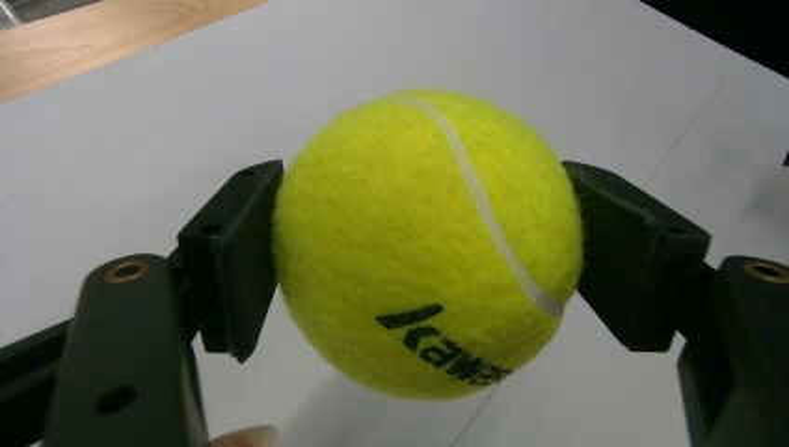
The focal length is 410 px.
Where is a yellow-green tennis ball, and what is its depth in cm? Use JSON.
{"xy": [428, 220], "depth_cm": 7.3}
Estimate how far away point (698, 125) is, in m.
0.312
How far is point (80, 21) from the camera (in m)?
0.308
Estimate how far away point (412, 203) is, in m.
0.073
